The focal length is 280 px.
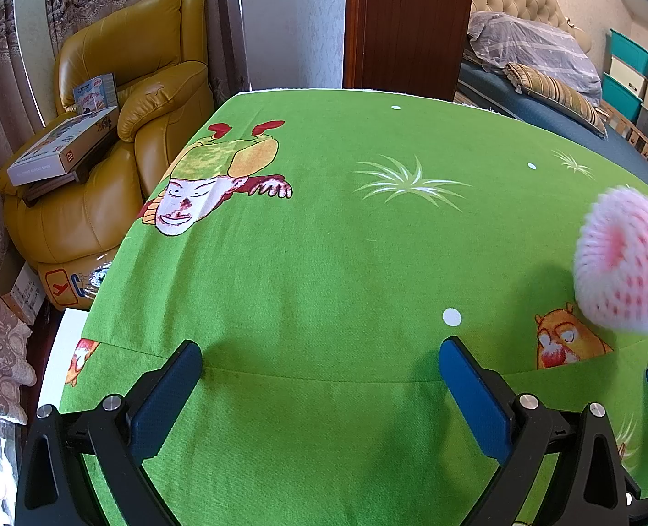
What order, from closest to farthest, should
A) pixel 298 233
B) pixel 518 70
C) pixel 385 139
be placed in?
pixel 298 233 < pixel 385 139 < pixel 518 70

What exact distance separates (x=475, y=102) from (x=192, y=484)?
159.1 centimetres

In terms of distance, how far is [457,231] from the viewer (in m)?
0.15

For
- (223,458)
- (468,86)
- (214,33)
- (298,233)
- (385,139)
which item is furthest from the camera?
(468,86)

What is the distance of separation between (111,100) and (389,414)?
4.164 ft

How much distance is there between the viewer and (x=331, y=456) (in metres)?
0.08

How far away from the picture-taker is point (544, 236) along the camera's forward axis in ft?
0.50

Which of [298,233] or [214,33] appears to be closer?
[298,233]

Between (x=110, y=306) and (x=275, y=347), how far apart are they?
9.5 cm

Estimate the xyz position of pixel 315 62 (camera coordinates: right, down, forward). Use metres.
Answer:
(-0.036, -0.964, 1.111)

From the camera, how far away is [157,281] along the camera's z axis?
12.8 centimetres

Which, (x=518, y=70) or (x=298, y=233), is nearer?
(x=298, y=233)

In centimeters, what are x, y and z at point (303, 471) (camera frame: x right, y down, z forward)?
(-0.7, 7.4, 8.1)

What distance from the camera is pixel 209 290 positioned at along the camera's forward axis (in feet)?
0.42

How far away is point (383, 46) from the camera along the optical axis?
43.8 cm

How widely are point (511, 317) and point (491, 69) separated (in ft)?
5.13

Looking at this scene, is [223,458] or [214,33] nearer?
[223,458]

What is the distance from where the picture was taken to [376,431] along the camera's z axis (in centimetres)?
9.0

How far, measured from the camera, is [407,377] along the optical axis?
102mm

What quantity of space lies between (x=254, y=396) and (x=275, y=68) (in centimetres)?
142.8

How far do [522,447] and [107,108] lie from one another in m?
1.23

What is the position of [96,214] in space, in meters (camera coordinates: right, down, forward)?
(-0.588, -0.127, 0.549)

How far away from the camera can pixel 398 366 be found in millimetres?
106
